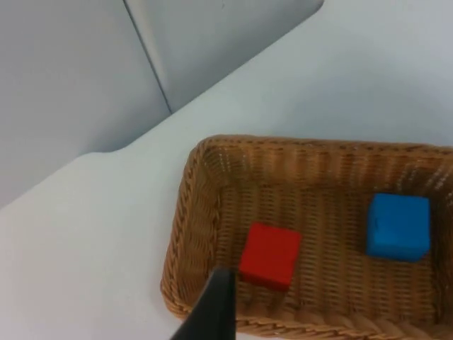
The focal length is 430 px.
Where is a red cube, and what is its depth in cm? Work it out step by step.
Location: (270, 254)
Endpoints: (261, 285), (277, 226)
Apparent span = sqrt((277 - 261)^2 + (285 - 226)^2) = 61 px
Actual span ≈ 6.1 cm
Distance from the camera = focal length * actual span / apparent span = 430 * 6.1 / 61 = 43.0 cm
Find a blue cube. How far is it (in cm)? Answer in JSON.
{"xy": [398, 225], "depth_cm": 40.5}
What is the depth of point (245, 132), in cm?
54.0
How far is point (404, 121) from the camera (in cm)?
52.1
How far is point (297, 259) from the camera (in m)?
0.456
